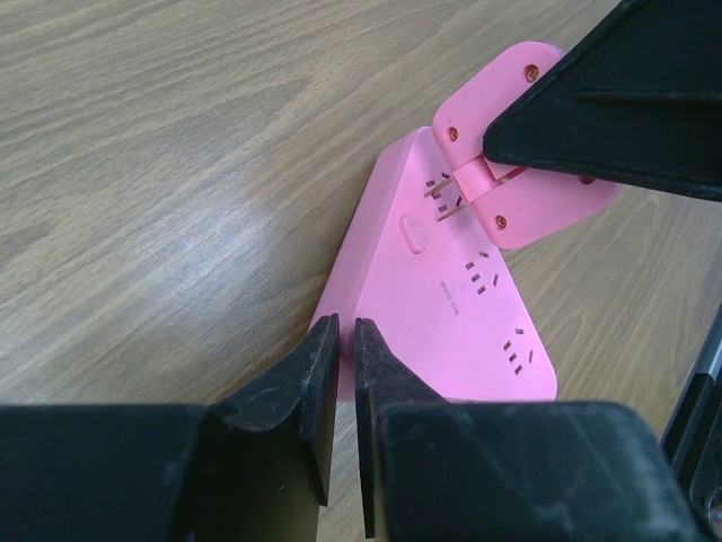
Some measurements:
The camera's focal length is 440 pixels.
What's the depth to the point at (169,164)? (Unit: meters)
approximately 0.180 meters

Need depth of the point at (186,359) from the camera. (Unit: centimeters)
approximately 17.0 centimeters

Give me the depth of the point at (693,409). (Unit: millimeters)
approximately 326 millimeters

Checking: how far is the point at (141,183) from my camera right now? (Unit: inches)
approximately 6.8 inches

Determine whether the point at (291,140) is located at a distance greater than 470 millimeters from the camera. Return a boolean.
false

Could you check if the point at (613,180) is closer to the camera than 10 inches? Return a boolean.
true

